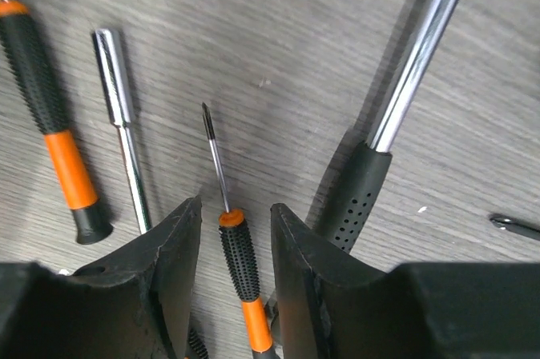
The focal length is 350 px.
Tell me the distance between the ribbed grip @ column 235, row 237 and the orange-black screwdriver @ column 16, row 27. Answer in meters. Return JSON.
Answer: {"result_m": 0.113}
